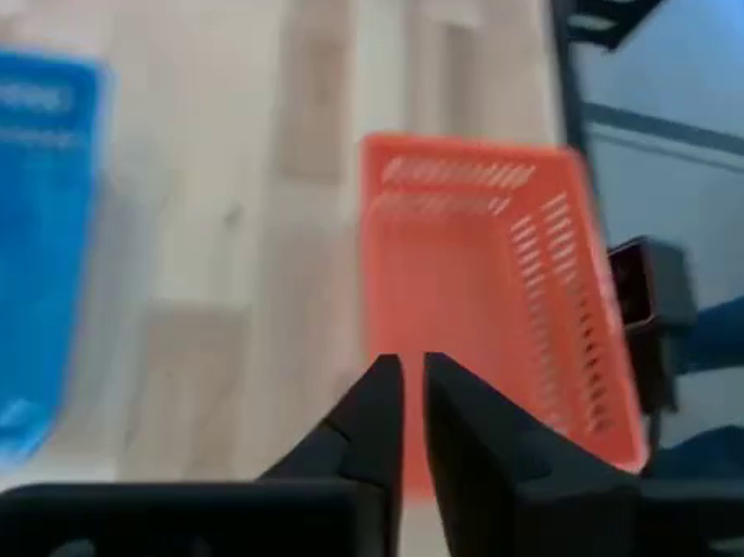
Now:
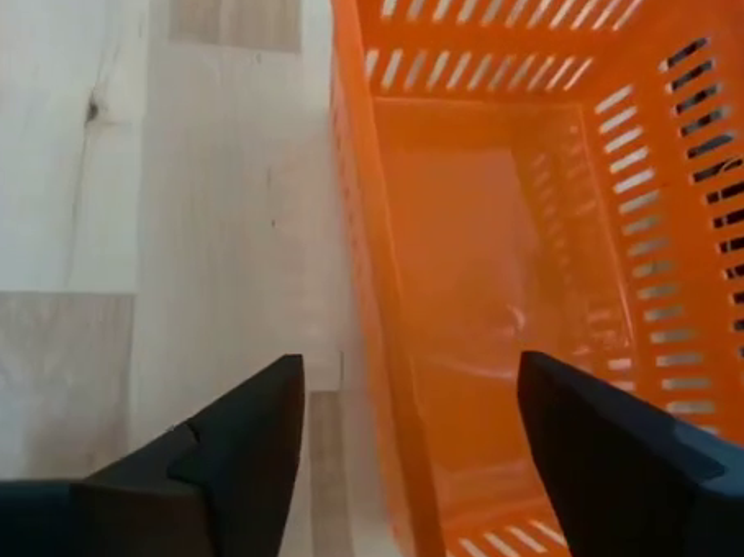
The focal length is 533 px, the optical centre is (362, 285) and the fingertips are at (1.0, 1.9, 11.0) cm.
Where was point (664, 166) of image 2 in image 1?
[546, 261]
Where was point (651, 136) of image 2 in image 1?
[540, 244]
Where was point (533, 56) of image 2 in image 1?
[473, 199]
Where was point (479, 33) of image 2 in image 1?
[441, 185]
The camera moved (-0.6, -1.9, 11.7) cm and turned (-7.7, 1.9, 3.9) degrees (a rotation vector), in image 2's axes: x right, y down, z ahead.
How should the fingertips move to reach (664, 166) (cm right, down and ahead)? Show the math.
In image 1: (546, 261)
Lens distortion: small
Without the rotation = (546, 261) rotated by (7.7, -1.9, -3.9) degrees = (525, 177)
Parallax in x = 525 - 664 = -139 px
Pixels from centre = 525 - 362 = 163 px
Depth = (focal length * move right - pixels from centre * move ahead) / parallax = (533 * (-0.6) - 163 * 11.7) / (-139) = (-319.8 - 1907.1) / (-139) = -2226.9 / (-139) = 16.0 cm
Right of the camera = (x - centre x) * depth / focal length = (664 - 362) * 16.0 / 533 = 9.1 cm
Down from the camera = (y - centre y) * depth / focal length = (166 - 285) * 16.0 / 533 = -3.6 cm
From the fingertips = (right, down, depth) - fingertips = (9.1, -3.6, 16.0) - (1.0, 1.9, 11.0) = (8.1, -5.5, 5.0) cm
If I closed now, would that point be between the fingertips? no
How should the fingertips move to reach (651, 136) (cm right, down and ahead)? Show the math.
In image 1: (540, 244)
Lens distortion: small
Without the rotation = (540, 244) rotated by (7.7, -1.9, -3.9) degrees = (518, 160)
Parallax in x = 518 - 651 = -133 px
Pixels from centre = 518 - 362 = 156 px
Depth = (focal length * move right - pixels from centre * move ahead) / parallax = (533 * (-0.6) - 156 * 11.7) / (-133) = (-319.8 - 1825.2) / (-133) = -2145 / (-133) = 16.1 cm
Right of the camera = (x - centre x) * depth / focal length = (651 - 362) * 16.1 / 533 = 8.7 cm
Down from the camera = (y - centre y) * depth / focal length = (136 - 285) * 16.1 / 533 = -4.5 cm
From the fingertips = (right, down, depth) - fingertips = (8.7, -4.5, 16.1) - (1.0, 1.9, 11.0) = (7.7, -6.4, 5.1) cm
If I closed now, would that point be between the fingertips? no
